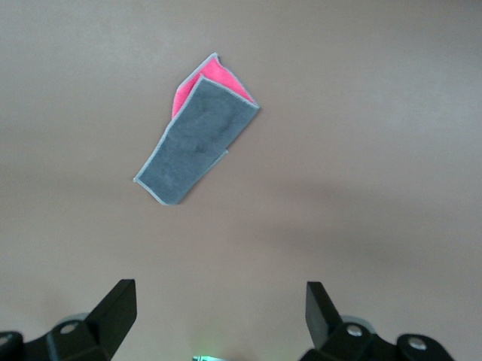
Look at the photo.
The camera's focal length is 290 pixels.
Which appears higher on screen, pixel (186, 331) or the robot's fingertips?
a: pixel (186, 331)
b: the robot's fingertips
b: the robot's fingertips
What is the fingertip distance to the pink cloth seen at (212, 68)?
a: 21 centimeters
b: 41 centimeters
b: 41 centimeters
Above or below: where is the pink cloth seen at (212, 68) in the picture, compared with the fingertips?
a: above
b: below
a: above
